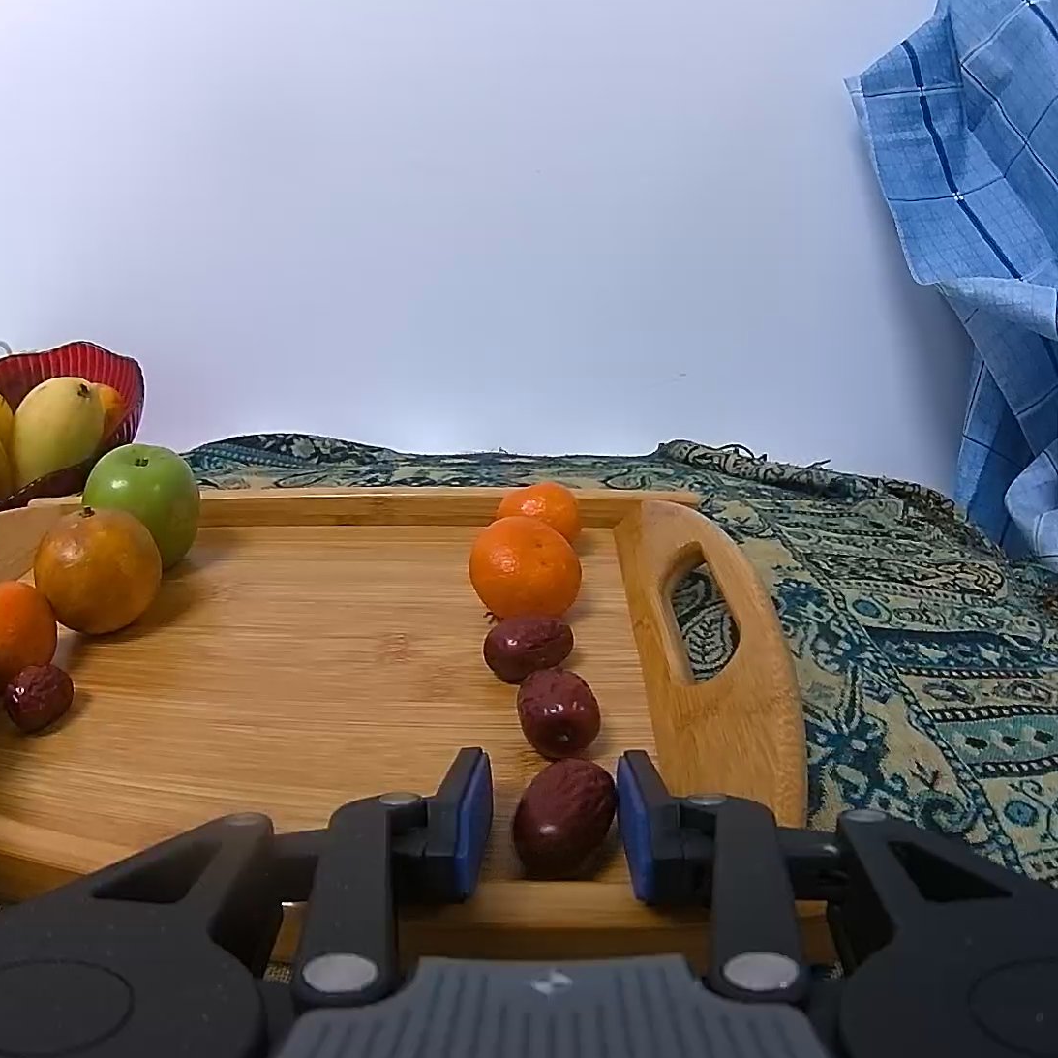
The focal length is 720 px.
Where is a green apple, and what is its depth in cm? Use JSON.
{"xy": [151, 483], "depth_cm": 27.8}
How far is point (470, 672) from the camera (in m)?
0.233
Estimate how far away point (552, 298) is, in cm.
62.5
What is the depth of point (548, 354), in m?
0.646
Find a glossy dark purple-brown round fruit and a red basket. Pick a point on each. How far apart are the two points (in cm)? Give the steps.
Glossy dark purple-brown round fruit: pixel (564, 811), depth ≈ 13.9 cm
Red basket: pixel (16, 375), depth ≈ 51.7 cm
Offset in the image plane ≈ 56.6 cm
Depth offset = 51.7 − 13.9 = 37.8 cm
Straight-line distance = √(offset in the image plane² + depth offset²) = √(56.6² + 37.8²) = 68.1 cm
